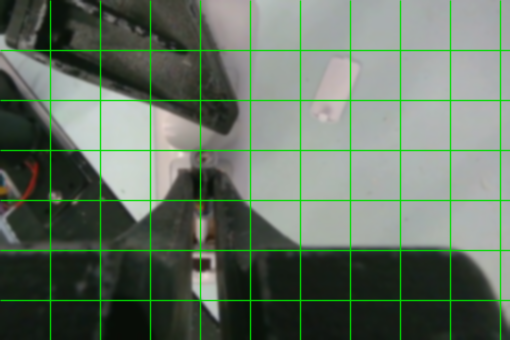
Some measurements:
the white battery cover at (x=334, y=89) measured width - 1.1 in
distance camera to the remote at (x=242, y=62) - 5.8 in
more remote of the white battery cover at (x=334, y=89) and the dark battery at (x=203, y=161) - The white battery cover
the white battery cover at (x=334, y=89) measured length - 2.6 in
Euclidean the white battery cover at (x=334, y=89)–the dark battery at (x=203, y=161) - 9.1 in
